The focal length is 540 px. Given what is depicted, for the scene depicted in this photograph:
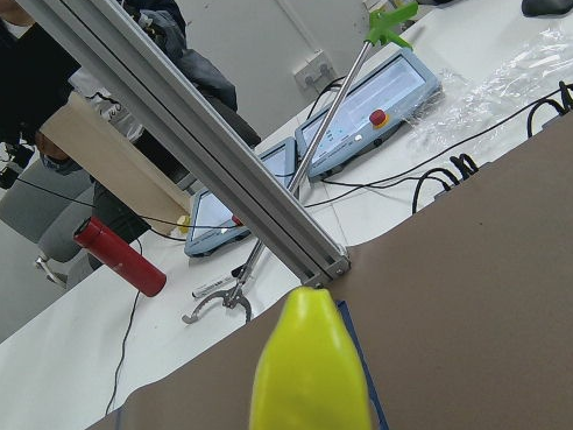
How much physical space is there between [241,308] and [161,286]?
1.000 feet

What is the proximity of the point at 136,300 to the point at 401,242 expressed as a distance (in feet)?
2.501

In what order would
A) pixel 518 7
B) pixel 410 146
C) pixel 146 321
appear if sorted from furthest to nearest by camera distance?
pixel 146 321 → pixel 518 7 → pixel 410 146

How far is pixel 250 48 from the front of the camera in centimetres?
243.8

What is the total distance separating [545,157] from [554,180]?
1.50 inches

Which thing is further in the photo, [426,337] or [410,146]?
[410,146]

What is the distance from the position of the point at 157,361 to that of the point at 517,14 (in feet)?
3.073

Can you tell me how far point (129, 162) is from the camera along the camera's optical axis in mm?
1249

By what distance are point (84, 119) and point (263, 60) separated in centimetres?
142.9

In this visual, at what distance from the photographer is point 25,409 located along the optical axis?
1222 millimetres

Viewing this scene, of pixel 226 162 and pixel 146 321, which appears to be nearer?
pixel 226 162

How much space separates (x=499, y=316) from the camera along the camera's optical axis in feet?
1.718

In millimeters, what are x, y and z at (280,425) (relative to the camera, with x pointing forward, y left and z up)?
(126, 2, -50)

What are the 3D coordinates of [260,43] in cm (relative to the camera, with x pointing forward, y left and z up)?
(243.7, 11.9, 77.1)

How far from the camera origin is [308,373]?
0.129 m

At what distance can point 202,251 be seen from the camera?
3.756ft

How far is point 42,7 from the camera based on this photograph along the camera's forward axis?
0.469 m

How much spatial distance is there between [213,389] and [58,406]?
615 mm

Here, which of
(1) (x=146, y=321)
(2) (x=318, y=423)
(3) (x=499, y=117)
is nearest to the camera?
(2) (x=318, y=423)

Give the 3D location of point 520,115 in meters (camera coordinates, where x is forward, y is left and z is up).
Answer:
(0.828, -0.349, 0.148)

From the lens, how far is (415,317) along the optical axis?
583 millimetres

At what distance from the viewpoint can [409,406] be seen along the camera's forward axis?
519 millimetres

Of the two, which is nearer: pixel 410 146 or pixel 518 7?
pixel 410 146
